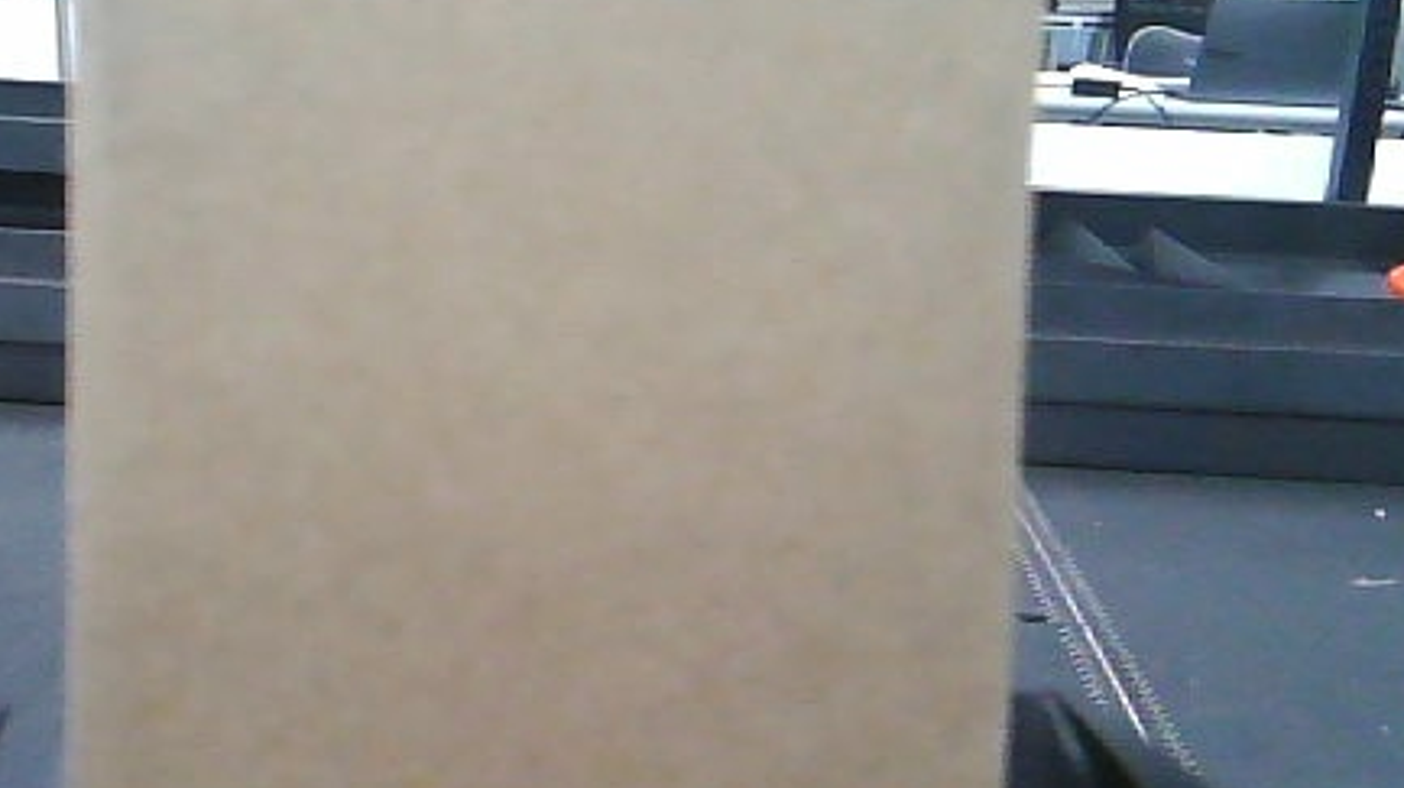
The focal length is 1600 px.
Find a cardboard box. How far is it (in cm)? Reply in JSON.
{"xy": [539, 358], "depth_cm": 8.5}
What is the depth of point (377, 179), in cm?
8.5
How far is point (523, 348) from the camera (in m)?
0.09
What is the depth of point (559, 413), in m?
0.09
